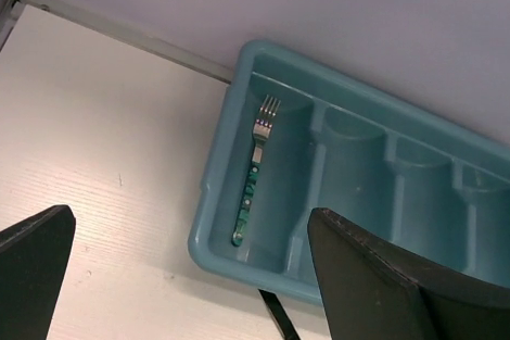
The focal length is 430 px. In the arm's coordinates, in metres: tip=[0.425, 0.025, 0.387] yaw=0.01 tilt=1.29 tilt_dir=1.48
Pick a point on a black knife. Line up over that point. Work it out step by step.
Black knife: pixel (278, 312)
Where the gripper would land: (96, 299)
Offset right in the picture ≈ 0.222 m
Offset up in the picture ≈ -0.010 m
Picture right, in the arm's axes = (cos(yaw), sin(yaw)) = (cos(0.01), sin(0.01)) = (1.000, 0.010)
Picture up, in the arm's axes = (-sin(yaw), cos(yaw)) = (-0.010, 1.000)
Move = offset right × picture right + offset up × picture up = 0.222 × (1.000, 0.010) + (-0.010) × (-0.010, 1.000) = (0.222, -0.008) m
Target = tip + move = (0.425, 0.025) + (0.222, -0.008) = (0.647, 0.017) m
Distance to move = √(0.222² + (-0.008)²) = 0.222 m
Lined up before the move (within 0.02 m)? 0.222 ≥ 0.02, so no
